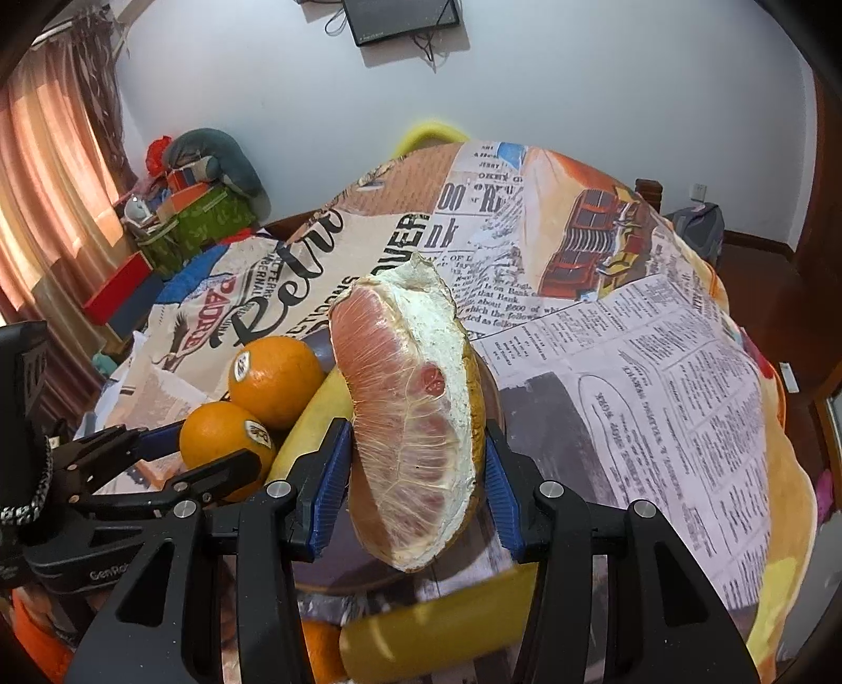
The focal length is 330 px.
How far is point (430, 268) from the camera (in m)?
0.118
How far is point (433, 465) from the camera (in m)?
0.098
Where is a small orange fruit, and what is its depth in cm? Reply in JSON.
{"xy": [276, 376], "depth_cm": 17.9}
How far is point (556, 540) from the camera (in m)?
0.058
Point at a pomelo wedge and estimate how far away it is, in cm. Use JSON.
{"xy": [401, 350], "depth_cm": 10.3}
